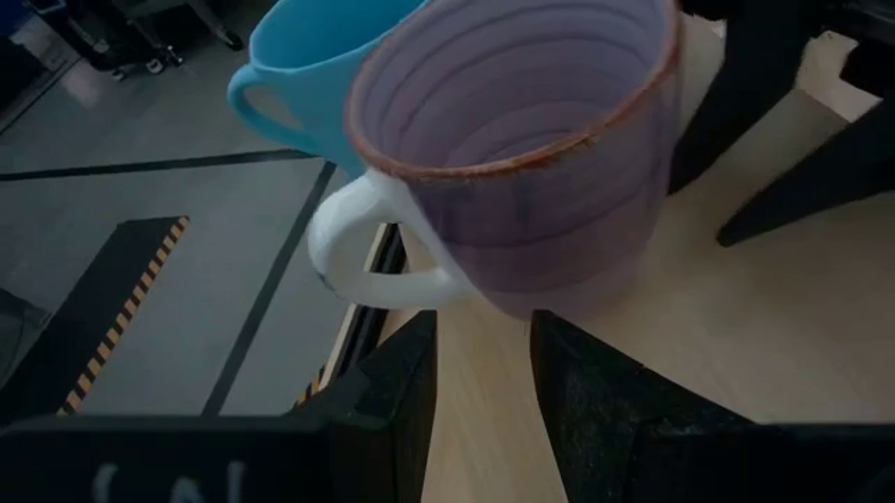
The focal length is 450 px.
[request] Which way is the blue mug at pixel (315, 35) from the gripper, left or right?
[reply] left
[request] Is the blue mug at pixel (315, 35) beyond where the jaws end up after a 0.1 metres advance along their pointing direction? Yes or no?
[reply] yes
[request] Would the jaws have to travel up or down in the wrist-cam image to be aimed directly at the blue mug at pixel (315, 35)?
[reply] up
